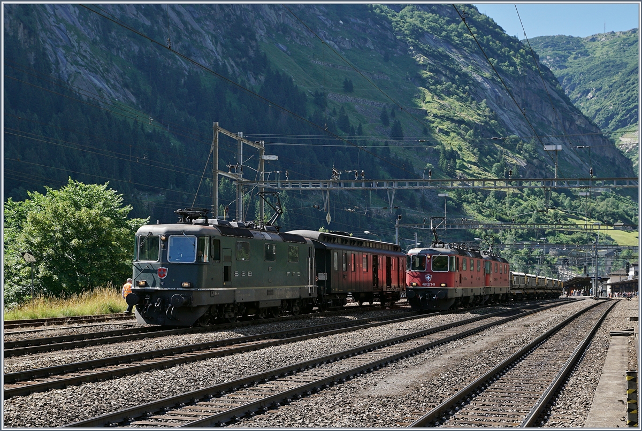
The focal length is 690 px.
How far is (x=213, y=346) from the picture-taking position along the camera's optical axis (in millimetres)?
16562

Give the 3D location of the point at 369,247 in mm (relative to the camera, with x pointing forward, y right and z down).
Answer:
(35156, 2465, 1648)

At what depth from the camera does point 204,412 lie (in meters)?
9.53

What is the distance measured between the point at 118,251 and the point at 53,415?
30118 millimetres

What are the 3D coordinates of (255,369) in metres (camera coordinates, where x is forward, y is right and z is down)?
(13.20, -1.25, 2.95)

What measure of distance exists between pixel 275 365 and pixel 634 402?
22.9 feet

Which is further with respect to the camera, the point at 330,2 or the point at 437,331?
the point at 437,331

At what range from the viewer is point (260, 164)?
38188 millimetres

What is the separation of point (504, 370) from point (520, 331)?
981 centimetres

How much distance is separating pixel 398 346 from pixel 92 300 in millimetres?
16481

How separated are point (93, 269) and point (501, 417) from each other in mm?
31043

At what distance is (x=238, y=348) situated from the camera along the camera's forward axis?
15.8 meters

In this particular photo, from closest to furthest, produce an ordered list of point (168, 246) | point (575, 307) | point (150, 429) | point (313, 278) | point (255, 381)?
point (150, 429) < point (255, 381) < point (168, 246) < point (313, 278) < point (575, 307)

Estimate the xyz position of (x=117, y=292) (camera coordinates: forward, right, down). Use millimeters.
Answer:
(34344, -10123, 3844)

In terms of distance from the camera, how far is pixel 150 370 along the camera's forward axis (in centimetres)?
1306

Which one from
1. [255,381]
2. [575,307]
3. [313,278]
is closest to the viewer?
[255,381]

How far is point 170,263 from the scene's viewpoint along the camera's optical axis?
20266 millimetres

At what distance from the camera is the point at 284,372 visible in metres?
12.9

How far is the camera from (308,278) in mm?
27375

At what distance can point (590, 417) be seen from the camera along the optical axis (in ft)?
31.7

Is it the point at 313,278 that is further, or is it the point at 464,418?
the point at 313,278

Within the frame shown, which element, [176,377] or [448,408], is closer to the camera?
[448,408]

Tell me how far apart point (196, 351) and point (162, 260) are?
17.4ft
